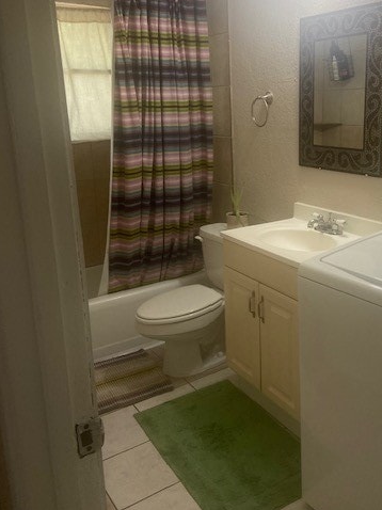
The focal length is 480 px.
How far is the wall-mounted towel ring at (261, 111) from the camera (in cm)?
259.6
